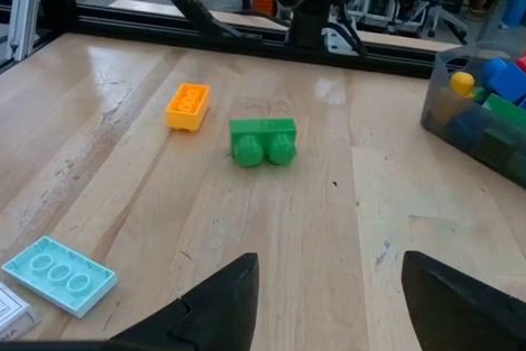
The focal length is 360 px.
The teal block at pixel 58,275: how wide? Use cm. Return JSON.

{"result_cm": 3.5}

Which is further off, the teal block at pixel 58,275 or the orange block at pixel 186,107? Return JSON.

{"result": "orange block"}

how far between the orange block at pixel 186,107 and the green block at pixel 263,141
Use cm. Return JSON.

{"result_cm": 9.9}

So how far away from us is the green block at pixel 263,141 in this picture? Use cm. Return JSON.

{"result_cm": 34.4}

